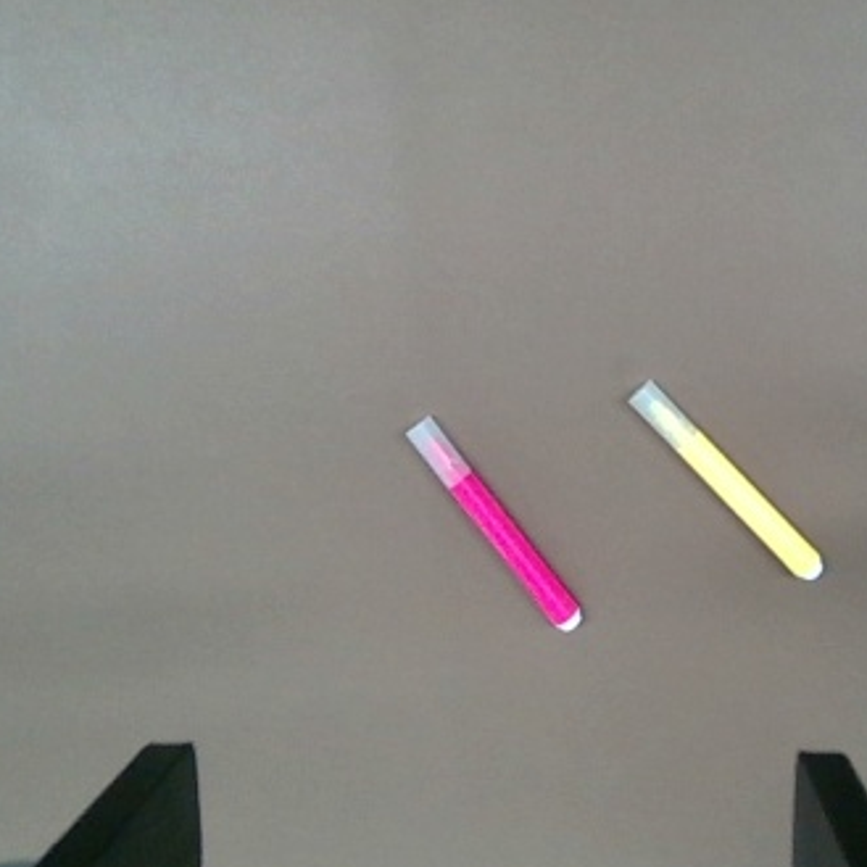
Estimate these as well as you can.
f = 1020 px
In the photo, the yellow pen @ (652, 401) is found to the right of the gripper.
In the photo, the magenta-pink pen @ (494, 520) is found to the left of the gripper.
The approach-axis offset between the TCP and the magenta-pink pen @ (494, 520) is 353 millimetres.
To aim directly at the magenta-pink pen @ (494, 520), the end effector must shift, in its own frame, down.
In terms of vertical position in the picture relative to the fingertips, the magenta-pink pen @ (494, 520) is further up.
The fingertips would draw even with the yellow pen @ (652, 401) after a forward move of 350 millimetres.
